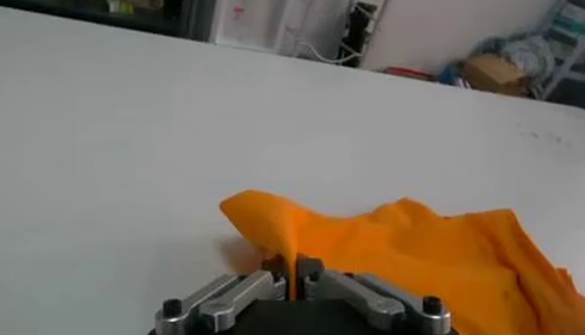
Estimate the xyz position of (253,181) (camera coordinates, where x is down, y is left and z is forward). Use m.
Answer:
(0.012, 0.034, 0.338)

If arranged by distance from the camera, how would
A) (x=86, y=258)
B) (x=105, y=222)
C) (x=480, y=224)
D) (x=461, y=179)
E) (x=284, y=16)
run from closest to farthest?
(x=86, y=258) → (x=105, y=222) → (x=480, y=224) → (x=461, y=179) → (x=284, y=16)

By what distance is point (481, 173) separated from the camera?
49.3 cm

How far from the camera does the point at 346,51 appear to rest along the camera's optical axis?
1.95 metres

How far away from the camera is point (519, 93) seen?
235.7 cm

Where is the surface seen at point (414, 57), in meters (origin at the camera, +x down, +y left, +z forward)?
(-0.626, -0.694, 2.301)

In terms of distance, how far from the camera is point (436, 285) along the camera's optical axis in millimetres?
291

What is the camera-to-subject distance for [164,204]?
11.17 inches

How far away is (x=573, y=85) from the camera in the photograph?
254.7 centimetres

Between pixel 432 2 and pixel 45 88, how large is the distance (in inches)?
84.63

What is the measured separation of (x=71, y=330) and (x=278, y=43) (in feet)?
4.92

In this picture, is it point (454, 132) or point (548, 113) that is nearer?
point (454, 132)

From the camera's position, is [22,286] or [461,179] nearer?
[22,286]

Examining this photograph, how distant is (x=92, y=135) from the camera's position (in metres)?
0.32

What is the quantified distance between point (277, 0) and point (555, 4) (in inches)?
73.05

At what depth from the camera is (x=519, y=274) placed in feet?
1.04

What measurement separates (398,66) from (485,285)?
2.16 meters
